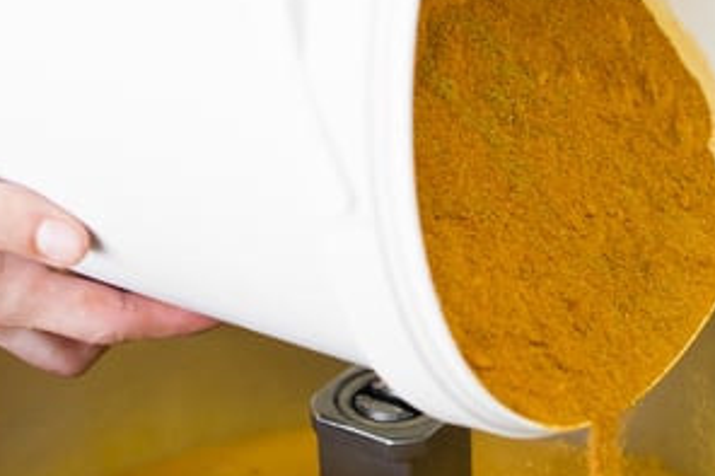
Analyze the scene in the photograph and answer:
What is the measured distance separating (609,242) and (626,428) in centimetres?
47

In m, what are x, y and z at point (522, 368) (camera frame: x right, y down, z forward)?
(0.07, 0.06, 0.84)

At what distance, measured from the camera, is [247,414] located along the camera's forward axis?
55.0 inches

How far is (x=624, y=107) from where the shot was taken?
92 cm

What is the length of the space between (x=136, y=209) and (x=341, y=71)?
0.15m

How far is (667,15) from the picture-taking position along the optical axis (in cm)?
97

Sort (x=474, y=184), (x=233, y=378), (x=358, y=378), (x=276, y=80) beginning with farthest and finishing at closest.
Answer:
(x=233, y=378)
(x=358, y=378)
(x=474, y=184)
(x=276, y=80)

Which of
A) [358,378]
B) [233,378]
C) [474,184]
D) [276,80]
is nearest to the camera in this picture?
[276,80]

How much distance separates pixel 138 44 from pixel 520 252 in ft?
0.69

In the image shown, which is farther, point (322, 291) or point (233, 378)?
point (233, 378)

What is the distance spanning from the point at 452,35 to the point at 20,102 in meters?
0.19

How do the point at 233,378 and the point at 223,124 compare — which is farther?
the point at 233,378

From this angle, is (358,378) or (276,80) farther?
(358,378)

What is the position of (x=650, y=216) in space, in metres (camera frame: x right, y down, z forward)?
(0.14, -0.01, 0.93)

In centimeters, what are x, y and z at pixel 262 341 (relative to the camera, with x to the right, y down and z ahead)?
(-7, 7, 136)

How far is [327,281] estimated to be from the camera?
765 mm

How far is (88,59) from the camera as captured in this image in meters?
0.76

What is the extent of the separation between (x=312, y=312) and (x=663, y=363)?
0.73 feet

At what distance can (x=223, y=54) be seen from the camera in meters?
0.72

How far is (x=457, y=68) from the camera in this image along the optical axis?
2.79ft

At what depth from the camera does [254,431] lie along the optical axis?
1.41 m

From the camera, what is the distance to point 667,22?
3.18 ft

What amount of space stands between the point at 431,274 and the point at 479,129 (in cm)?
10
